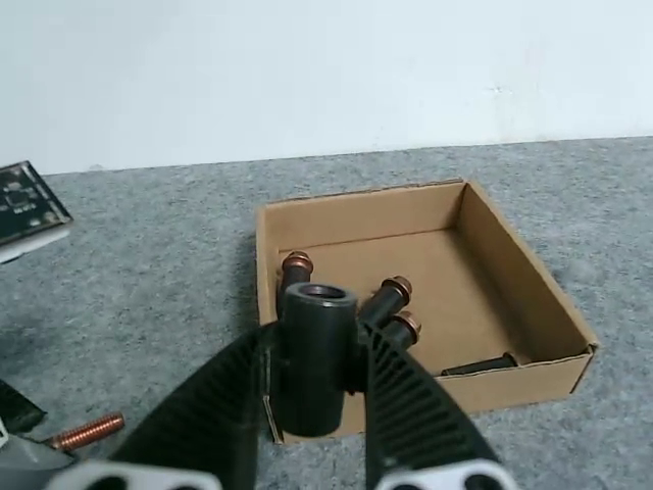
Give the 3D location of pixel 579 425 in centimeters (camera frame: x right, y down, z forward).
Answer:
(11.5, 8.6, 22.0)

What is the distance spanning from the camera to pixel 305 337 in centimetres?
11.5

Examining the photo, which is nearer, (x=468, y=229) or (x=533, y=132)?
(x=468, y=229)

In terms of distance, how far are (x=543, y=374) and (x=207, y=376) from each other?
0.169 m

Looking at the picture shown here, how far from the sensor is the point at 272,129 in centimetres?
43.6

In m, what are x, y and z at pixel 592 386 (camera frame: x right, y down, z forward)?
(0.130, 0.072, 0.236)

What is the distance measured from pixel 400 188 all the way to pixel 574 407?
169mm

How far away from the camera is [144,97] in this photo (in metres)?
0.409

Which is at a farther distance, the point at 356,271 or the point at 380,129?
the point at 380,129

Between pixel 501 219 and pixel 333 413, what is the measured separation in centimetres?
20.4

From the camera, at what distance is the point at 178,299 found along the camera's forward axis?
0.298m

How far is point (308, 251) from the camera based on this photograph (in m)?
0.328

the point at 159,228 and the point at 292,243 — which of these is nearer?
the point at 292,243

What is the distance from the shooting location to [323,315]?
11.3 cm

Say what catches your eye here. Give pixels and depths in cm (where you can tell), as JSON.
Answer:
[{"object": "dark sleeve", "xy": [308, 388], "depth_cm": 11.6}, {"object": "cardboard box", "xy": [531, 291], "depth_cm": 25.4}, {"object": "spare sleeve", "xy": [479, 363]}]

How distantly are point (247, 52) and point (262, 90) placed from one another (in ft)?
0.110

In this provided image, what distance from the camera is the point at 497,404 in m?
0.224

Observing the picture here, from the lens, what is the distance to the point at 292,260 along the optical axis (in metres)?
0.295
